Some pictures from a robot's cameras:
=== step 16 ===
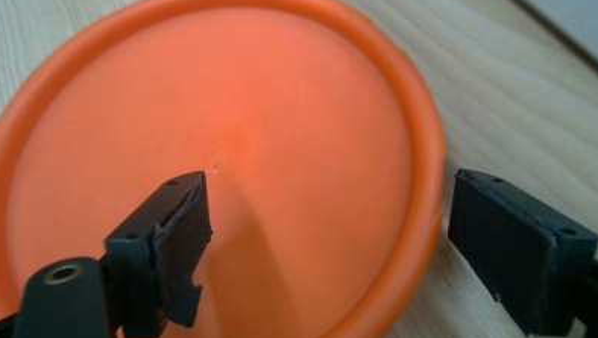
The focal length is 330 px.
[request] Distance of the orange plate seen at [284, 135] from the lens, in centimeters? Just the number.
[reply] 11.0
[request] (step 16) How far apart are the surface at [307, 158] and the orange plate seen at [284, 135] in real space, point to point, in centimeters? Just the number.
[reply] 1.2
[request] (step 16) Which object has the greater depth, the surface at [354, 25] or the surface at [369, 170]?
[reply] surface at [354, 25]
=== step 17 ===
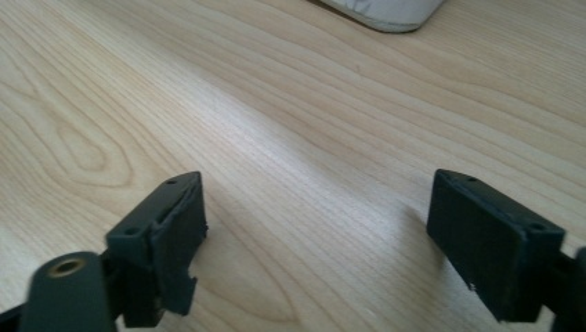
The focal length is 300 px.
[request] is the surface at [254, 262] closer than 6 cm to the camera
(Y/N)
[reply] N
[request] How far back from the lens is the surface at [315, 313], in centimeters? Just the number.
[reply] 9.1
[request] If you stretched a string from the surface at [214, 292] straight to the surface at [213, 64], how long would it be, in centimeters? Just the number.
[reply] 10.1
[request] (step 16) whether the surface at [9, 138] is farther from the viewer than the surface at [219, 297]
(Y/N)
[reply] Y
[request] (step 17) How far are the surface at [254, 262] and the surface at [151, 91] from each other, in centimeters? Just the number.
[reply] 8.9
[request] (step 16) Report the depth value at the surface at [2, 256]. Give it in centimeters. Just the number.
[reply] 9.8
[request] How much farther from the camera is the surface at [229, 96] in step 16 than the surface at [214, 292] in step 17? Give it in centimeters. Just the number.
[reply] 2.9
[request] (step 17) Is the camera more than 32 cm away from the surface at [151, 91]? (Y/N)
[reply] N
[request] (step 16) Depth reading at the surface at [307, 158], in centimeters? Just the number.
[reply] 10.3
